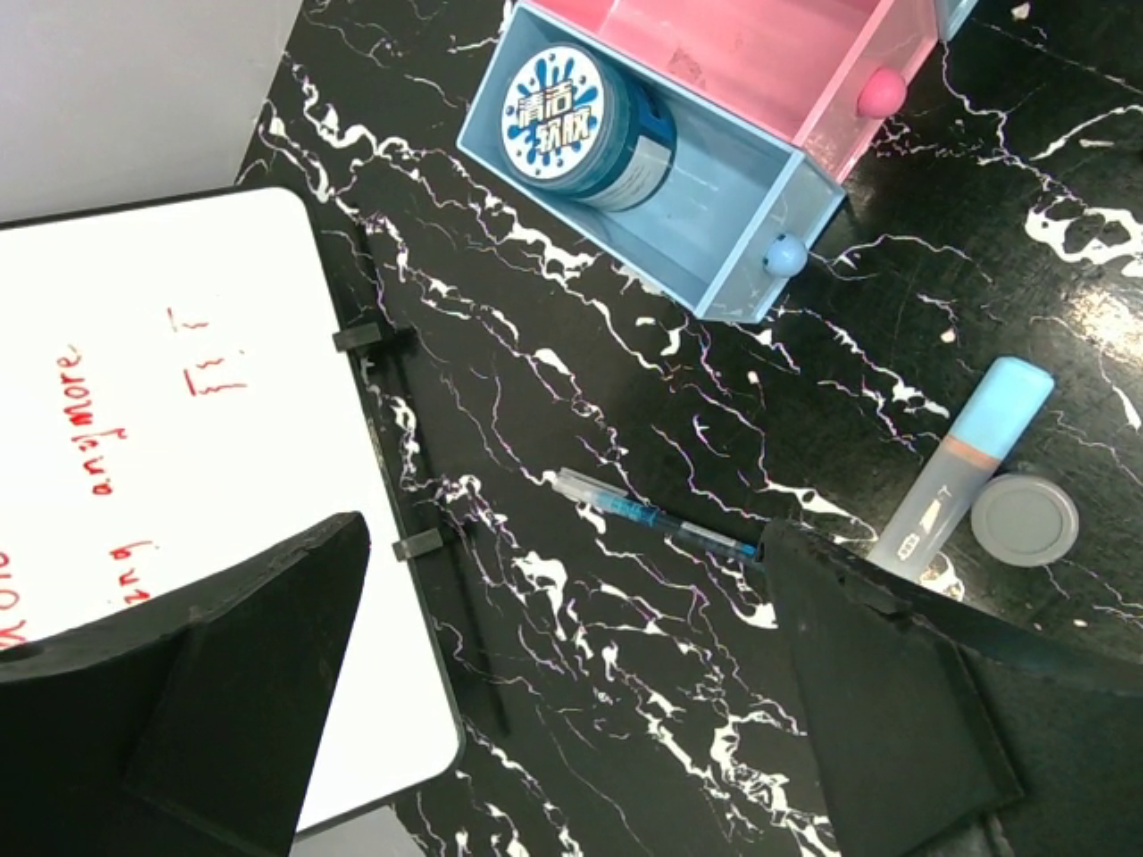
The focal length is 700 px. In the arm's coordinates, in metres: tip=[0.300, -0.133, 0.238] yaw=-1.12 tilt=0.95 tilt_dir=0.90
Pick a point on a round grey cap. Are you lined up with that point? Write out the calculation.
Round grey cap: at (1026, 522)
Going straight down, the gripper lands at: (805, 459)
Gap right in the picture ≈ 0.090 m
Gap up in the picture ≈ -0.014 m
Picture right, in the arm's axes = (cos(yaw), sin(yaw)) = (cos(-1.12), sin(-1.12)) = (0.436, -0.900)
Picture up, in the arm's axes = (-sin(yaw), cos(yaw)) = (0.900, 0.436)
Move = gap right × picture right + gap up × picture up = 0.090 × (0.436, -0.900) + (-0.014) × (0.900, 0.436) = (0.027, -0.087) m
Target = tip + move = (0.300, -0.133) + (0.027, -0.087) = (0.327, -0.220) m
Distance to move = √(0.027² + (-0.087)²) = 0.091 m
Lined up (within 0.02 m)? 0.091 ≥ 0.02, so no
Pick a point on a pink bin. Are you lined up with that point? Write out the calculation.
Pink bin: at (811, 70)
Going straight down, the gripper lands at: (805, 459)
Gap right in the picture ≈ 0.000 m
Gap up in the picture ≈ 0.187 m
Picture right, in the arm's axes = (cos(yaw), sin(yaw)) = (cos(-1.12), sin(-1.12)) = (0.436, -0.900)
Picture up, in the arm's axes = (-sin(yaw), cos(yaw)) = (0.900, 0.436)
Move = gap right × picture right + gap up × picture up = 0.000 × (0.436, -0.900) + 0.187 × (0.900, 0.436) = (0.168, 0.082) m
Target = tip + move = (0.300, -0.133) + (0.168, 0.082) = (0.468, -0.051) m
Distance to move = √(0.168² + 0.082²) = 0.187 m
Lined up (within 0.02 m)? 0.187 ≥ 0.02, so no
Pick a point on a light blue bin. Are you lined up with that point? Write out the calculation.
Light blue bin: at (740, 188)
Going straight down, the gripper lands at: (805, 459)
Gap right in the picture ≈ -0.033 m
Gap up in the picture ≈ 0.135 m
Picture right, in the arm's axes = (cos(yaw), sin(yaw)) = (cos(-1.12), sin(-1.12)) = (0.436, -0.900)
Picture up, in the arm's axes = (-sin(yaw), cos(yaw)) = (0.900, 0.436)
Move = gap right × picture right + gap up × picture up = -0.033 × (0.436, -0.900) + 0.135 × (0.900, 0.436) = (0.107, 0.089) m
Target = tip + move = (0.300, -0.133) + (0.107, 0.089) = (0.407, -0.044) m
Distance to move = √(0.107² + 0.089²) = 0.139 m
Lined up (within 0.02 m)? 0.139 ≥ 0.02, so no
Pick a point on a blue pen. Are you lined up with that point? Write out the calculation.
Blue pen: at (577, 486)
Going straight down, the gripper lands at: (805, 459)
Gap right in the picture ≈ -0.129 m
Gap up in the picture ≈ -0.022 m
Picture right, in the arm's axes = (cos(yaw), sin(yaw)) = (cos(-1.12), sin(-1.12)) = (0.436, -0.900)
Picture up, in the arm's axes = (-sin(yaw), cos(yaw)) = (0.900, 0.436)
Move = gap right × picture right + gap up × picture up = -0.129 × (0.436, -0.900) + (-0.022) × (0.900, 0.436) = (-0.076, 0.107) m
Target = tip + move = (0.300, -0.133) + (-0.076, 0.107) = (0.224, -0.026) m
Distance to move = √((-0.076)² + 0.107²) = 0.131 m
Lined up (within 0.02 m)? 0.131 ≥ 0.02, so no
